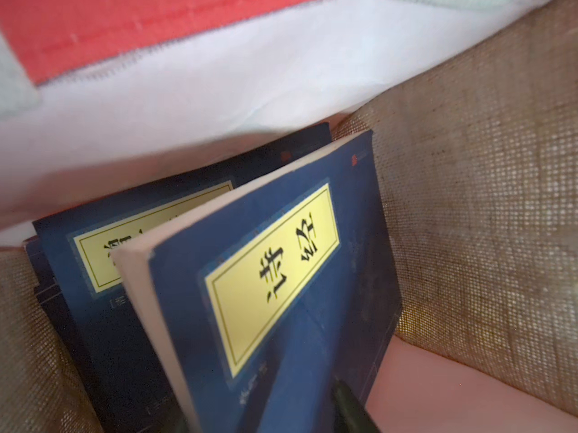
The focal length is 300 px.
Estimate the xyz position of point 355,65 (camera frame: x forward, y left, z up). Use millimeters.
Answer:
(116, -23, 51)

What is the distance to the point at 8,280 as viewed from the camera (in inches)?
5.58

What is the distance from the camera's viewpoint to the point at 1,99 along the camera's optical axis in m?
0.048

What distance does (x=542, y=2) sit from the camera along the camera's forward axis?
0.111 m

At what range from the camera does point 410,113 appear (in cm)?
16.8

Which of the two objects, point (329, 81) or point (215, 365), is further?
point (329, 81)

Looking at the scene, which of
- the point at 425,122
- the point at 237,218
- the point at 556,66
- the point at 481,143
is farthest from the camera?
the point at 425,122

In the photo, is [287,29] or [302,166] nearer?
[287,29]

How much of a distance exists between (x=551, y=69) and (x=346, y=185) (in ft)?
0.265

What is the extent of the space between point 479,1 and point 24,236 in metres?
0.223

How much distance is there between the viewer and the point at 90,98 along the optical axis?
2.38 inches

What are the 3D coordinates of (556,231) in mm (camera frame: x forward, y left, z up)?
(130, -104, -6)

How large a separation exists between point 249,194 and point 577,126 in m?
0.113

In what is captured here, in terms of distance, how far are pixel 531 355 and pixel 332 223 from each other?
0.111 m

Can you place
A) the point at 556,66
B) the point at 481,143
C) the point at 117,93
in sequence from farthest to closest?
1. the point at 481,143
2. the point at 556,66
3. the point at 117,93

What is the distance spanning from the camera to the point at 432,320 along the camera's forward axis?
0.197 meters

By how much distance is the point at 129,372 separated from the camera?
15.9 cm

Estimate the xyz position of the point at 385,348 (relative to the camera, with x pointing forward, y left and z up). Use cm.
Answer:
(19.5, -6.0, -7.9)

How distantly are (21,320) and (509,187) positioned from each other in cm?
23.4

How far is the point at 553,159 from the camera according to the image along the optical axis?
123mm

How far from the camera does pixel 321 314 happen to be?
130mm

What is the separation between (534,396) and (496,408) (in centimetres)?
1.9
